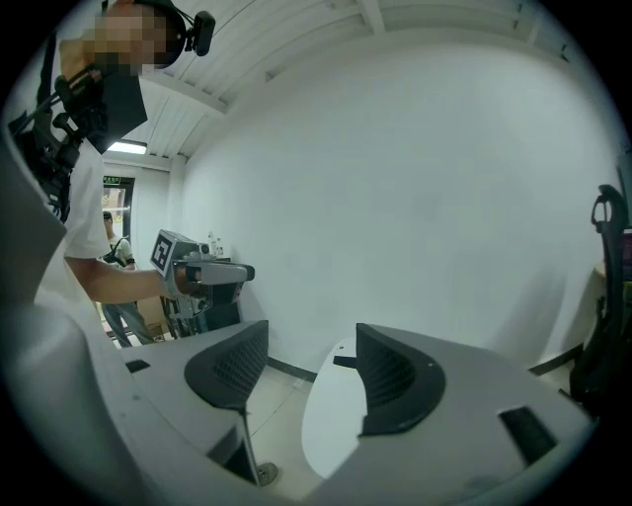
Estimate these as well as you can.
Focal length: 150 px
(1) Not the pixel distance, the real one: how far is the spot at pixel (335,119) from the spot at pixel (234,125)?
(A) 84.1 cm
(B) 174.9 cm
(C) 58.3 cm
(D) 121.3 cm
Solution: D
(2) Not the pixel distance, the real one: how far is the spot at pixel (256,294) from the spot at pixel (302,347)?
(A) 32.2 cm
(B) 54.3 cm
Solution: B
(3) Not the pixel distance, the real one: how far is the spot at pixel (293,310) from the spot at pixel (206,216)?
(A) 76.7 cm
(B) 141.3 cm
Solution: B
